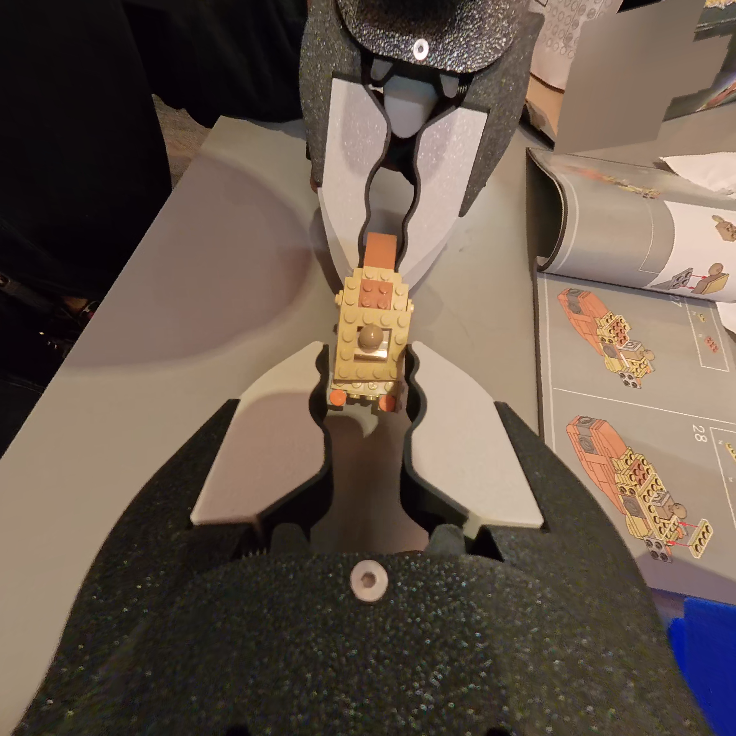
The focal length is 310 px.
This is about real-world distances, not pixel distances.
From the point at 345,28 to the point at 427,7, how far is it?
0.032m

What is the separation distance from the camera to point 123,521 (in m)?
0.061

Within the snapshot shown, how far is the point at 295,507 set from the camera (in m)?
0.068

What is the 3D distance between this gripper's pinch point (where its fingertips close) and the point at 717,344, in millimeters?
238

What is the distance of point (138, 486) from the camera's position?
155 millimetres

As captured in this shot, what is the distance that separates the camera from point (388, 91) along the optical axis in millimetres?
145

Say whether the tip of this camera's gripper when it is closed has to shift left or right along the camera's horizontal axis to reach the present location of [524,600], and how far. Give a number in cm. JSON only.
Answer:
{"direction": "right", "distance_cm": 2.4}

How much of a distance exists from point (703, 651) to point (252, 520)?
17.1 centimetres

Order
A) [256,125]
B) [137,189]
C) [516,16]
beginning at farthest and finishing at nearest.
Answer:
1. [256,125]
2. [137,189]
3. [516,16]

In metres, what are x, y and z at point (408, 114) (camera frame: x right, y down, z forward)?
(0.020, -0.126, 0.153)

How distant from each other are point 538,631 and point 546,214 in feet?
0.938

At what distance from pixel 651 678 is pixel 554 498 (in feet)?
0.092

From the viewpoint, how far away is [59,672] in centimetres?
4.3

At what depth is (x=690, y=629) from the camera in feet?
0.391

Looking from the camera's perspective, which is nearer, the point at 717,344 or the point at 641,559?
the point at 641,559

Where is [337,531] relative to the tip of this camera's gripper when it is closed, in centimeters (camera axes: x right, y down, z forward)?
(-1.5, 9.0, 0.7)

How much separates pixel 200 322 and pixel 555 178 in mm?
256

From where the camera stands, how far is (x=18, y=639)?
129 millimetres

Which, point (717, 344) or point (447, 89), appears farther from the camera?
point (717, 344)

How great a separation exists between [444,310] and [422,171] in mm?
87

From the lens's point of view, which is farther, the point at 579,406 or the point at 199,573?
the point at 579,406

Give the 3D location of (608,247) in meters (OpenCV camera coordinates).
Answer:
(0.149, -0.075, 0.191)

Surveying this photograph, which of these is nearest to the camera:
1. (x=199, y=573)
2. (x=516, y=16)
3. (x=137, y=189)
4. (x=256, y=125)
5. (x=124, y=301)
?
(x=199, y=573)

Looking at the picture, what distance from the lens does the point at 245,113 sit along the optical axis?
271 millimetres

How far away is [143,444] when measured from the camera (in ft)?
0.534

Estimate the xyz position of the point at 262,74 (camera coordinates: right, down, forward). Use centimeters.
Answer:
(-8.2, -22.8, 24.0)

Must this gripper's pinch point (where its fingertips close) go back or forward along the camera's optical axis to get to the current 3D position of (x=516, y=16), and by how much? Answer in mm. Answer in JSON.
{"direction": "back", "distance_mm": 29}
